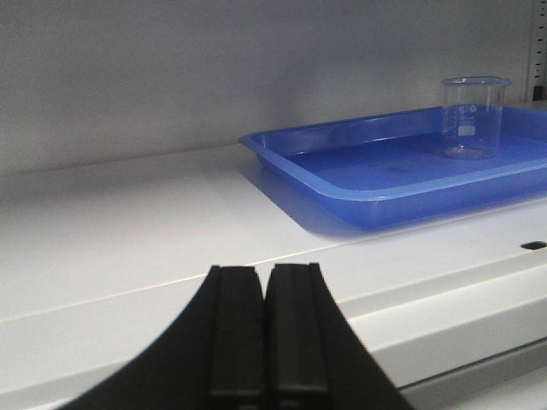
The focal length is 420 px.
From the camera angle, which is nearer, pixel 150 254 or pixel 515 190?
pixel 150 254

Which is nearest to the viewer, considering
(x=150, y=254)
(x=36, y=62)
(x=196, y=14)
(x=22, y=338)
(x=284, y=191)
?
(x=22, y=338)

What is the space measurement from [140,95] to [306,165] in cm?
24.5

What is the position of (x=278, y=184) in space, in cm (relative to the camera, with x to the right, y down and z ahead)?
(1.3, -0.1, 38.9)

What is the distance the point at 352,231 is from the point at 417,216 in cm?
4.4

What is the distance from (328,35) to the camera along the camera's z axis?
0.600 meters

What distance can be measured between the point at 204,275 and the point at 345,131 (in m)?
0.320

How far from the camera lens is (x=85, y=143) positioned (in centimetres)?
53.8

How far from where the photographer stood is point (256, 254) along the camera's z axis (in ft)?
0.845

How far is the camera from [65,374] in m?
0.171

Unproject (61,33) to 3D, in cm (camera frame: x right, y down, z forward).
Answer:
(-23.8, -17.9, 49.7)

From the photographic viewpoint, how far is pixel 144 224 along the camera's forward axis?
32.6 cm

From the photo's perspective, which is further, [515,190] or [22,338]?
[515,190]

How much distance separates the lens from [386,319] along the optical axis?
0.634ft

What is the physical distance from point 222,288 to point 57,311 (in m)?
0.154

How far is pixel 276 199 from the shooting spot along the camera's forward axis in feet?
1.150

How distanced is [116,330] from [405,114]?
44.7 cm

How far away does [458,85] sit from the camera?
411 millimetres

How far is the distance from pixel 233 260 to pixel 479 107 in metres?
0.295

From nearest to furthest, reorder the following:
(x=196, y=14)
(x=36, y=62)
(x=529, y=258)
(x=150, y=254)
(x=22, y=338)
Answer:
(x=22, y=338) < (x=529, y=258) < (x=150, y=254) < (x=36, y=62) < (x=196, y=14)

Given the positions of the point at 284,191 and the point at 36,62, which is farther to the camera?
the point at 36,62

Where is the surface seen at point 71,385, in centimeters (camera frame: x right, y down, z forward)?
(-7.6, 7.8, 16.6)

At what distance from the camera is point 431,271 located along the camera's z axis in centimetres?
22.2
